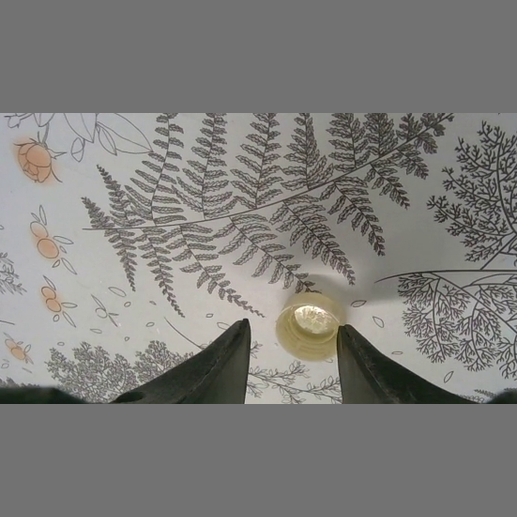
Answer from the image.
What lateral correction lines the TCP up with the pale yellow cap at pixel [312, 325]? 0.9 centimetres right
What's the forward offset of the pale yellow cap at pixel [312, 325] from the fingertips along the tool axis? about 1.0 centimetres
